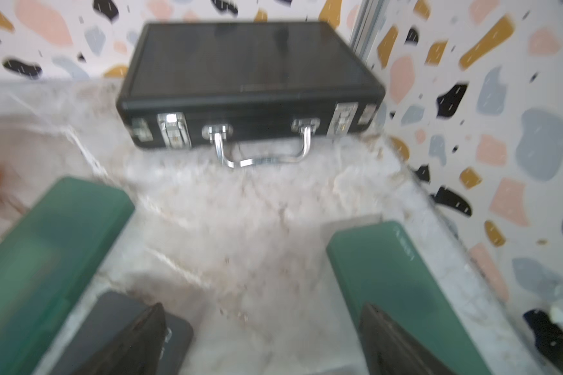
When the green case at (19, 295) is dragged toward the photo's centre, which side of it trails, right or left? Left.
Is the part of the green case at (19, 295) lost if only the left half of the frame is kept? No.
